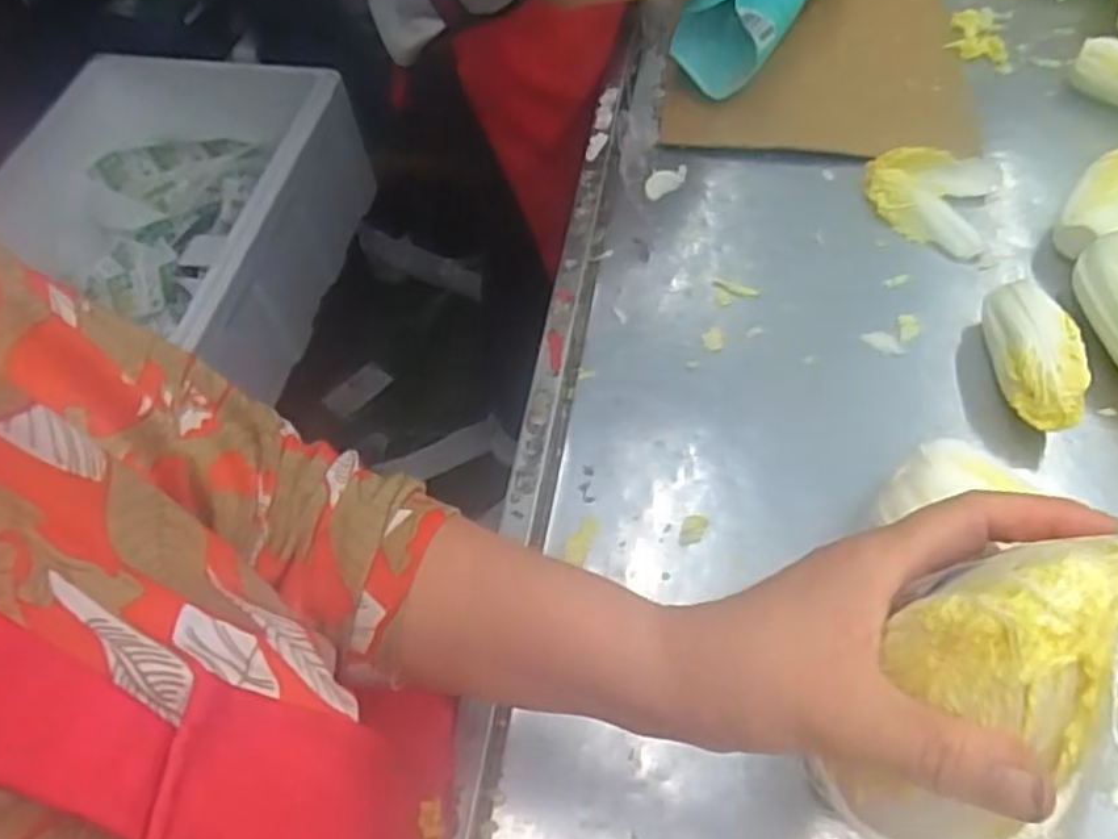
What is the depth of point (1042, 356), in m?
0.545
